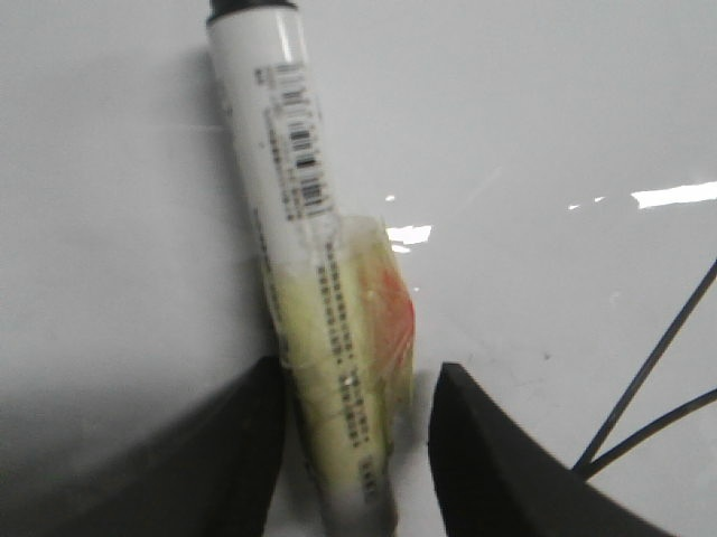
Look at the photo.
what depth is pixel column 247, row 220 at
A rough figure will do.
Depth: 11 centimeters.
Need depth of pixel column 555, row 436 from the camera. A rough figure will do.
Its depth is about 13 centimeters.
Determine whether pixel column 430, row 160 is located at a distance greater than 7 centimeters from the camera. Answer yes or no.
yes
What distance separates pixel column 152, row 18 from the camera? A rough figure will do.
About 10 centimeters.
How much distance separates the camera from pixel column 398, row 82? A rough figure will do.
Roughly 11 centimeters from the viewpoint.
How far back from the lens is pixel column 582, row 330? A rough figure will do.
I'd say 13 centimeters.
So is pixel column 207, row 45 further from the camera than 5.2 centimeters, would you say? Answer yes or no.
yes
